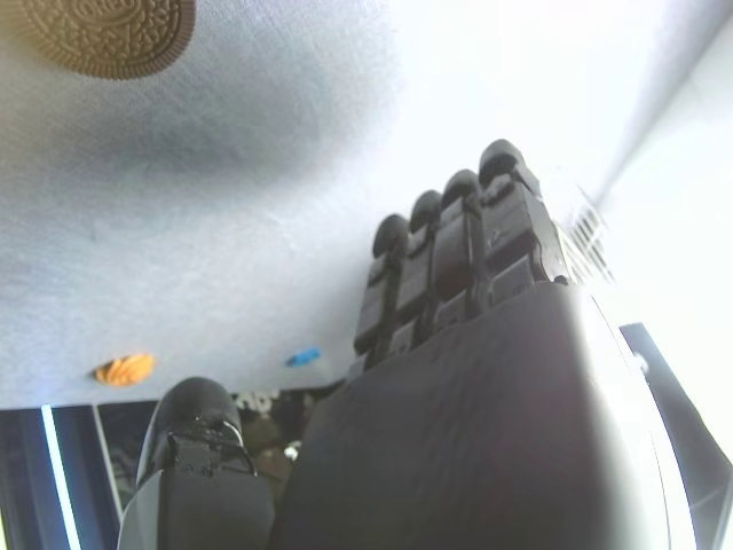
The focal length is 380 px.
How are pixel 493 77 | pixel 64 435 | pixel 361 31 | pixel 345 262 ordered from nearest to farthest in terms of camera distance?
1. pixel 361 31
2. pixel 493 77
3. pixel 345 262
4. pixel 64 435

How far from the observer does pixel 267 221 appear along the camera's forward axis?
0.753 ft

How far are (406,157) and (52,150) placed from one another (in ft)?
0.560

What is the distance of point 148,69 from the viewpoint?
11.7cm

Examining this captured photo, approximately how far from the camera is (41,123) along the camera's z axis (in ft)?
0.399

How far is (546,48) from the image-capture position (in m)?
0.209

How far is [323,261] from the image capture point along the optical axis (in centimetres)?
31.2

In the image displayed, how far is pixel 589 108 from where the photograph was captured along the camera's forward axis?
11.36 inches

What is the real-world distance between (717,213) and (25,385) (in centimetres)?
61.8

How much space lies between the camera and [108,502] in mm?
508

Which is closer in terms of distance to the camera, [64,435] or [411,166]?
[411,166]

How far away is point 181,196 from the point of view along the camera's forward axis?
18.1cm

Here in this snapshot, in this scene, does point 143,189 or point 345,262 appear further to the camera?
point 345,262

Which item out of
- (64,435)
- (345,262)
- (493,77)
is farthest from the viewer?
(64,435)

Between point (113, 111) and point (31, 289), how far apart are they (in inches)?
4.64

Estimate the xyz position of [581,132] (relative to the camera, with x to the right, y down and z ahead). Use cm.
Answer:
(16.2, -13.7, 32.1)

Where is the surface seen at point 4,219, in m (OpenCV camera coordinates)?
(-0.154, -0.029, 0.145)

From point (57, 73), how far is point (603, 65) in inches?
11.49

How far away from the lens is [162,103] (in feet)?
0.448

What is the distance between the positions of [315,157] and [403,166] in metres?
0.066

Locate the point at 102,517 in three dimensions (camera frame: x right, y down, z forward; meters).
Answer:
(-0.386, 0.300, 0.491)

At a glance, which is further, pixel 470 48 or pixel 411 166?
pixel 411 166

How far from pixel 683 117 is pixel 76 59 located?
0.435 m
